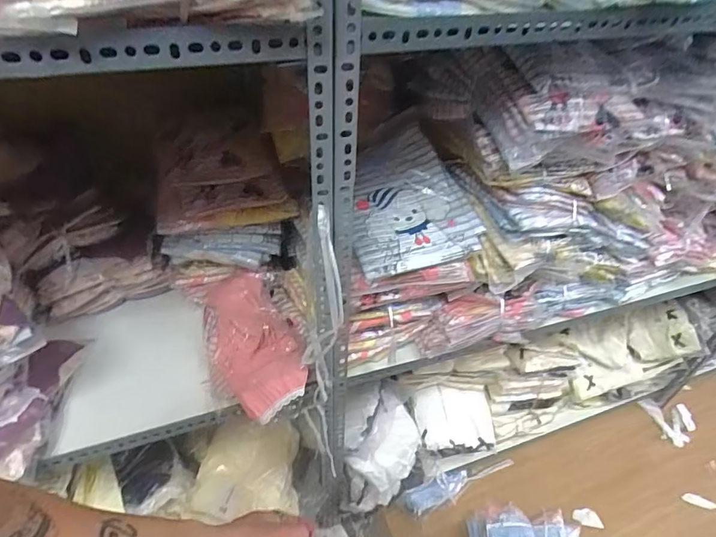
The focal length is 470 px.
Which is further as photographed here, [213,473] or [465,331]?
[213,473]

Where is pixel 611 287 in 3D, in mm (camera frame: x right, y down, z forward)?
(602, 45, 1103)

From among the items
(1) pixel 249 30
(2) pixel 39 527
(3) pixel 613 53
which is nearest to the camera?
(2) pixel 39 527

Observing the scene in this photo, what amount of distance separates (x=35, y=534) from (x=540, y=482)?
1.56 m

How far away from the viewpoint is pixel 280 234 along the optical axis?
3.272 feet

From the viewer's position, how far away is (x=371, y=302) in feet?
2.71

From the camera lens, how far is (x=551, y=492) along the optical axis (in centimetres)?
153.0

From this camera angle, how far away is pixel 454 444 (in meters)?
1.30

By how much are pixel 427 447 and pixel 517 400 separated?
14.09 inches

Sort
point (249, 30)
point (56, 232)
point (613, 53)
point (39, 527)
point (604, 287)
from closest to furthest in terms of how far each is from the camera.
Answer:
point (39, 527), point (249, 30), point (613, 53), point (56, 232), point (604, 287)

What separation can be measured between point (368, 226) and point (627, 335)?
1223mm

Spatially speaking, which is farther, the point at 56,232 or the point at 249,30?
the point at 56,232

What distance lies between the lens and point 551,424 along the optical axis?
1.61 metres

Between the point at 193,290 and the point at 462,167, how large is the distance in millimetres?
623

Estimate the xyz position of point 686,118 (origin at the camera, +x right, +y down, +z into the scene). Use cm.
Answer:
(64.9, -29.5, 91.8)

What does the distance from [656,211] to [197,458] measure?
4.037 feet

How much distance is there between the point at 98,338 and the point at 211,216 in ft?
1.19

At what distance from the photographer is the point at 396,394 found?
1.28 m

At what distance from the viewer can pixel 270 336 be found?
34.97 inches

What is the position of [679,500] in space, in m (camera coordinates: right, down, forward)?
(1.065, 0.769, 1.541)

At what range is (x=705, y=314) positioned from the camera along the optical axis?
163.9 centimetres

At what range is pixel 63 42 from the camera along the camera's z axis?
0.40 meters
